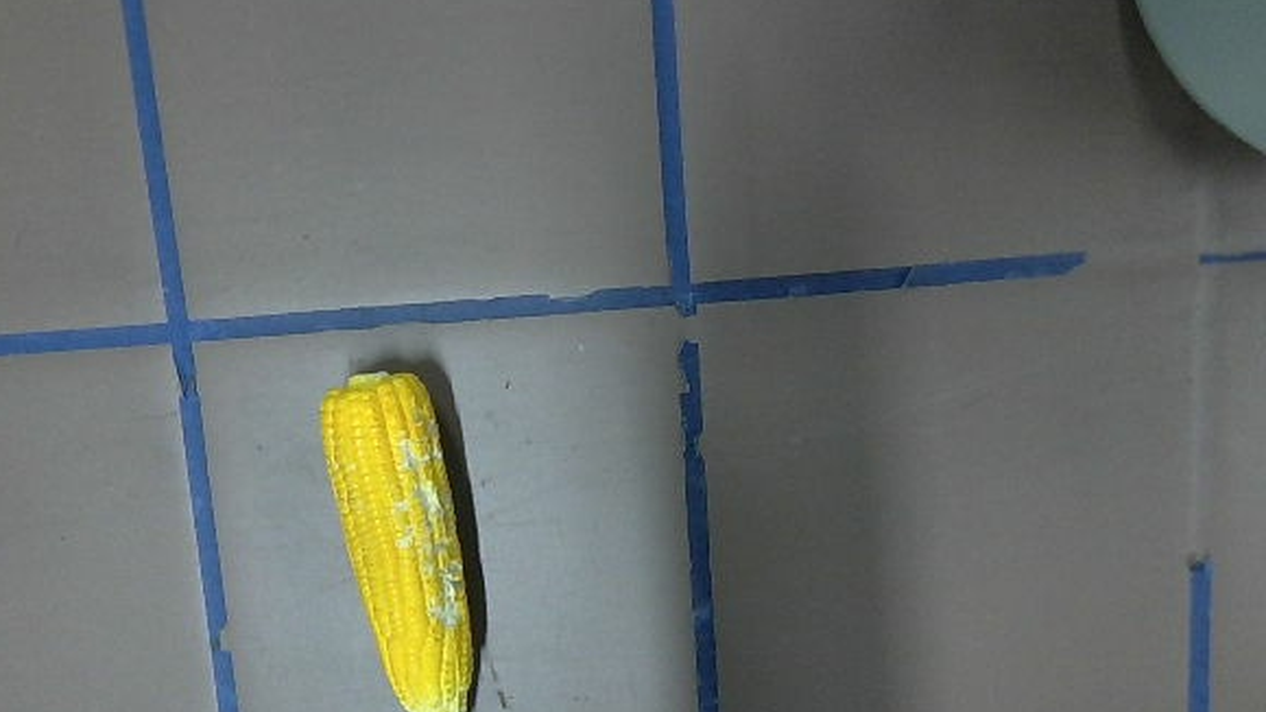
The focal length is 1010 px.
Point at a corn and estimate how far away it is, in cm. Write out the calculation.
Location: (385, 461)
Edge pixels: (355, 574), (458, 554)
Span in pixels = √((458 - 355)² + (574 - 554)²) = 105 px
Actual span ≈ 4.6 cm
Depth = focal length × actual span / span in pixels = 1010 × 4.6 / 105 = 44.2 cm
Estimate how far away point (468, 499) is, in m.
0.488
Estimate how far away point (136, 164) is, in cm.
46.7
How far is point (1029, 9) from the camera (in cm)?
44.6
